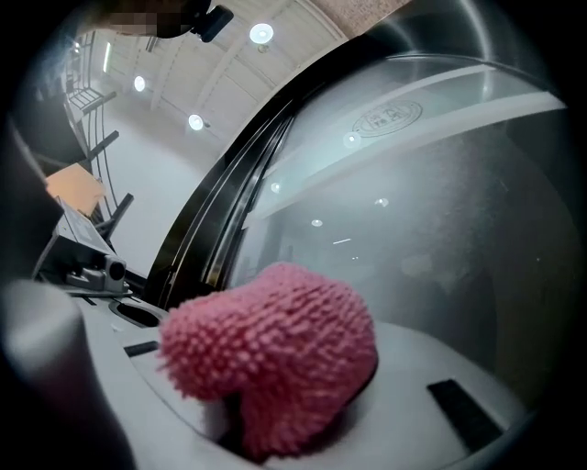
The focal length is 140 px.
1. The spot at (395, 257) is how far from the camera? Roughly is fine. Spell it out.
Nine centimetres.
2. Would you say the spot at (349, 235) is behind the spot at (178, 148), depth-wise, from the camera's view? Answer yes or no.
No.
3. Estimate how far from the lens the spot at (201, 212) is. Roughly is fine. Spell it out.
Forty-four centimetres.
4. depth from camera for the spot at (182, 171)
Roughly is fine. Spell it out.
Three hundred fifty-eight centimetres.
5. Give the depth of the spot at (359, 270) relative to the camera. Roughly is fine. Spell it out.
Ten centimetres.
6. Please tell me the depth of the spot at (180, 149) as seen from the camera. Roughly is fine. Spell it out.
Three hundred fifty-five centimetres.
